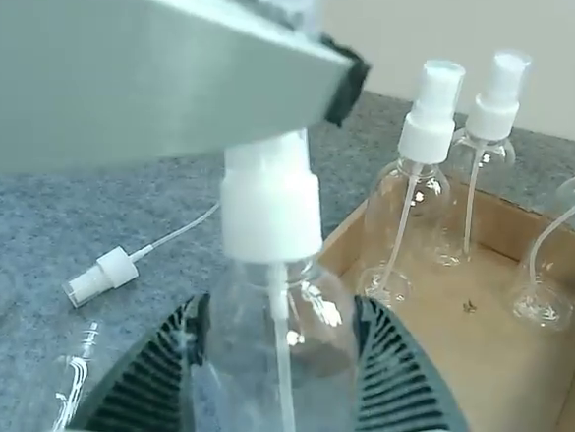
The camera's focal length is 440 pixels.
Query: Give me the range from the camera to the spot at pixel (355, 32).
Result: 0.456 m
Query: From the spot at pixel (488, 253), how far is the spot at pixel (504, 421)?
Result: 0.116 m
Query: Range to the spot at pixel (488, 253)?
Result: 0.302 m
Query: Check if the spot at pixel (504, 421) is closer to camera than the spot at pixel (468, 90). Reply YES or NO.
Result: YES
